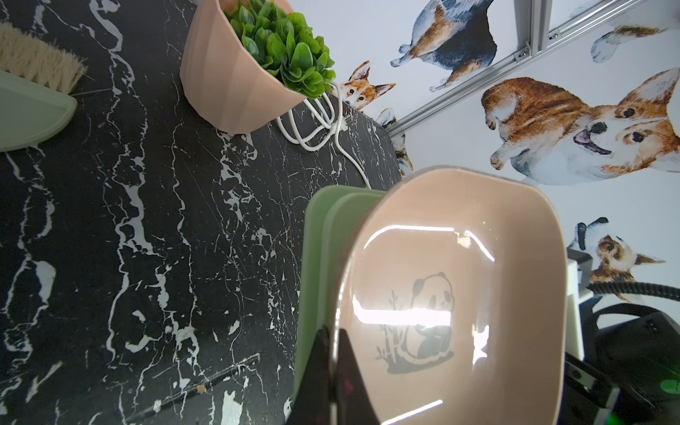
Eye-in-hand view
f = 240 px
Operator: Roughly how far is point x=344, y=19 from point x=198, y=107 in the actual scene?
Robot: 332 mm
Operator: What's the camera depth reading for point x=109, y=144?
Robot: 215 mm
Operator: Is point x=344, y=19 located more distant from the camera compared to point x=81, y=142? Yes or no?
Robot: Yes
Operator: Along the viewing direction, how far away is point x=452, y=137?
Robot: 744 mm
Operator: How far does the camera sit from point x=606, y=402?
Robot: 170 mm
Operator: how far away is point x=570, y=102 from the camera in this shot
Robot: 573 mm
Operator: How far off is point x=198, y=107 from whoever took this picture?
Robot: 275 mm
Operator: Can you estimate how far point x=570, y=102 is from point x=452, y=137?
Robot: 263 mm
